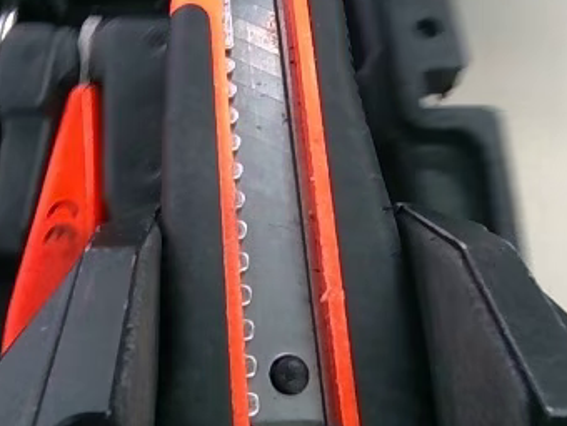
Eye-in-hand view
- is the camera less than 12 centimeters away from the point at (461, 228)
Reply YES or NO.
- YES
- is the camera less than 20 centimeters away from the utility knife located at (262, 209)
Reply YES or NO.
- YES
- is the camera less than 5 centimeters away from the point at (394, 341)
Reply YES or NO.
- NO
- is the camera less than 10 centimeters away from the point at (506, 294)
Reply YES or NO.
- YES
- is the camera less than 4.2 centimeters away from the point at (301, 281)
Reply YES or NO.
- NO
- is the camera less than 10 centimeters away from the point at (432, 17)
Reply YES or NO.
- NO
